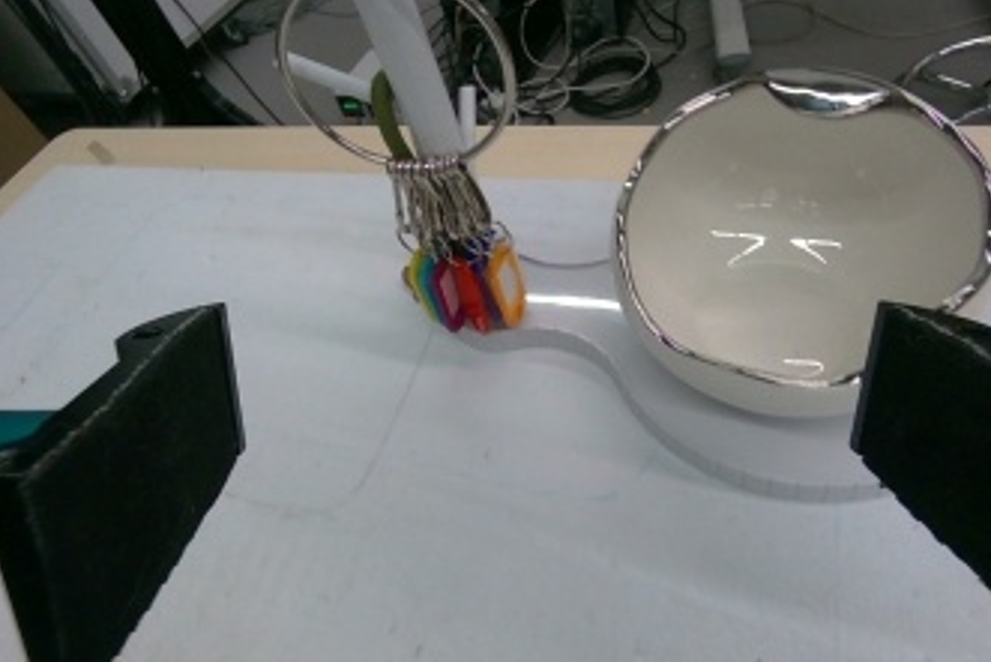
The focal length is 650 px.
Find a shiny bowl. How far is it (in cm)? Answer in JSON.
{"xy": [809, 205], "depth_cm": 27.6}
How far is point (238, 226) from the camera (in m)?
0.476
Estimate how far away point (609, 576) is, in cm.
25.8
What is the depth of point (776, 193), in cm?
27.9
